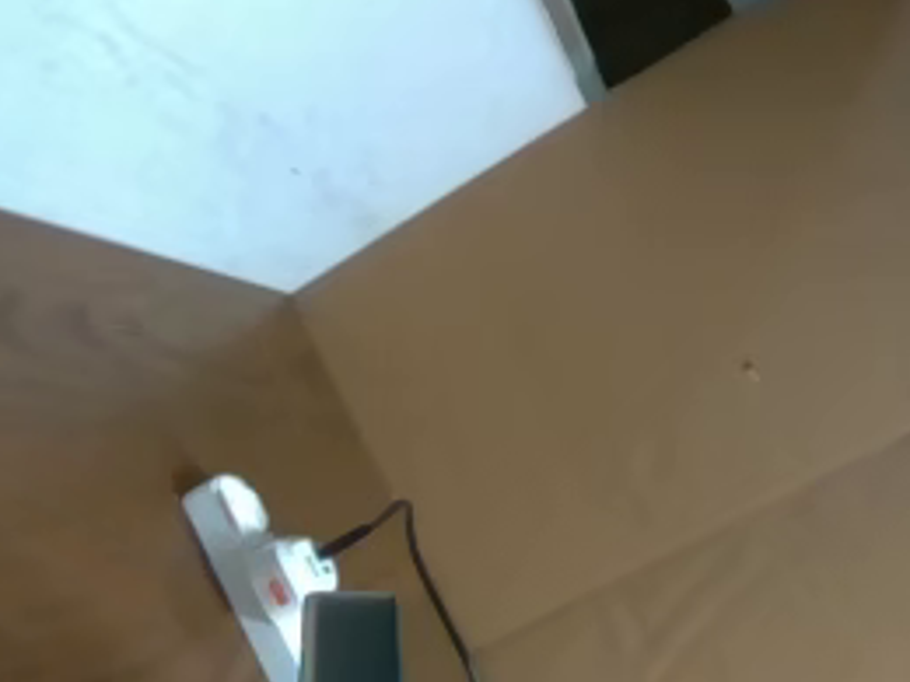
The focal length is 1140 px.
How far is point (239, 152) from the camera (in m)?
0.840
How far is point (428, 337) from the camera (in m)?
1.173
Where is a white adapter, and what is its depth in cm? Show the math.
Pixel: (271, 571)
Endpoints: (231, 600), (319, 556)
Apparent size = √((319 - 231)² + (600 - 556)²) = 98 px
True size ≈ 6.4 cm
Depth = focal length · true size / apparent size = 1140 · 6.4 / 98 = 74.4 cm
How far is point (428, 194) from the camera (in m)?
1.137
